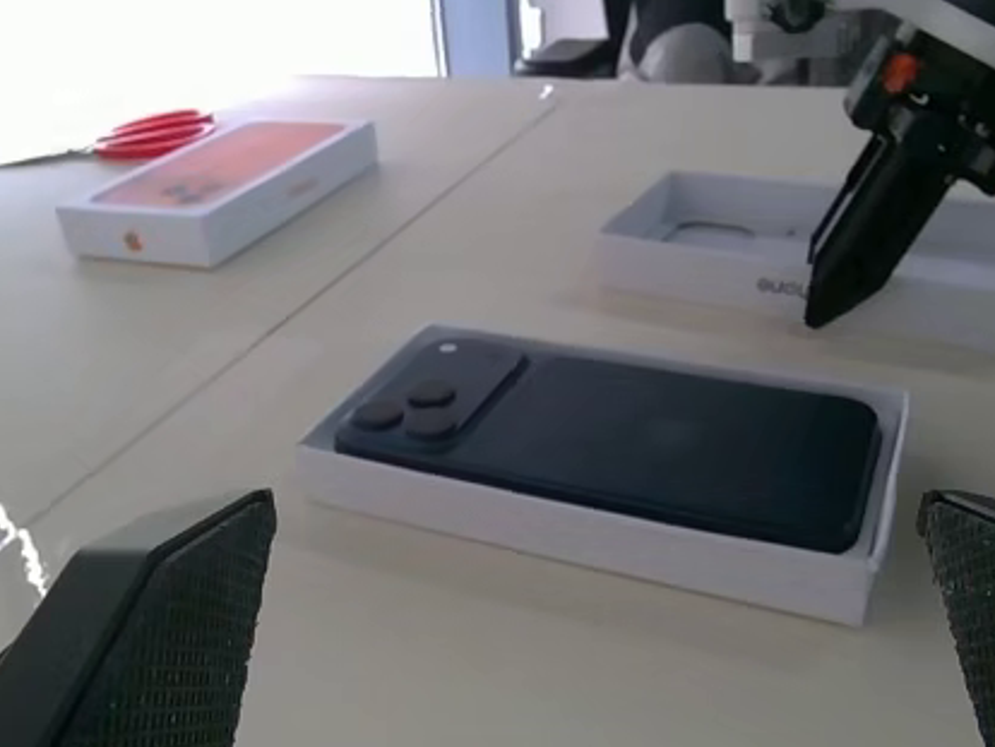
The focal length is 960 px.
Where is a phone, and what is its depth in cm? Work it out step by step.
Pixel: (743, 459)
Opposite edges: (368, 397), (871, 481)
Size in pixels = sqrt((871 - 368)^2 + (481 - 397)^2) = 510 px
Actual size ≈ 15.1 cm
Depth = focal length * actual size / size in pixels = 960 * 15.1 / 510 = 28.4 cm
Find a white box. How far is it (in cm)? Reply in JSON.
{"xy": [791, 580], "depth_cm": 23.5}
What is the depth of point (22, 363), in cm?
39.0
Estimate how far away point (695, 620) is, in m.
0.243
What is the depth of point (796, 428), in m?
0.276
